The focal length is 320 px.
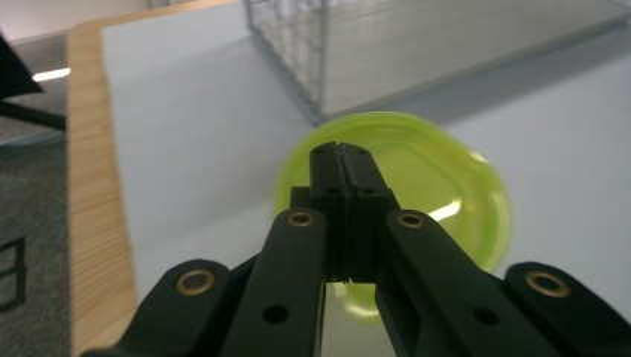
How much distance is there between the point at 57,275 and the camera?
77.5 centimetres

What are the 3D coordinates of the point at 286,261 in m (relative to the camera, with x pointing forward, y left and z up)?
(0.064, 0.006, -0.016)

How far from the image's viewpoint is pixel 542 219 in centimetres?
21.3

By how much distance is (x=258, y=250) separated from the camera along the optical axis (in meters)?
0.20

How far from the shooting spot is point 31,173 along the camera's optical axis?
3.107 feet

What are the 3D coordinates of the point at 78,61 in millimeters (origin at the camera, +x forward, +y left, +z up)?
(319, 237, 117)

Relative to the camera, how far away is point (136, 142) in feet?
0.78

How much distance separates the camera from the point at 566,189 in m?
0.23

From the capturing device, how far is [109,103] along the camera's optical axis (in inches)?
11.04

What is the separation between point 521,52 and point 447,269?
13.02 inches

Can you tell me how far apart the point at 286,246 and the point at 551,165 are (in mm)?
253

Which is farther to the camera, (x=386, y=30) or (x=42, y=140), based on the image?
(x=42, y=140)

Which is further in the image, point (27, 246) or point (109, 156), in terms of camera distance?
point (27, 246)

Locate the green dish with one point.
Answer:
(447, 194)

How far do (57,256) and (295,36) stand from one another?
34.09 inches

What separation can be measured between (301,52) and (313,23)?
53 mm

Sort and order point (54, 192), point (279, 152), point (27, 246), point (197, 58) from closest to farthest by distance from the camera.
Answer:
point (279, 152) < point (197, 58) < point (27, 246) < point (54, 192)

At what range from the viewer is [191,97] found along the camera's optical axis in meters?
0.27
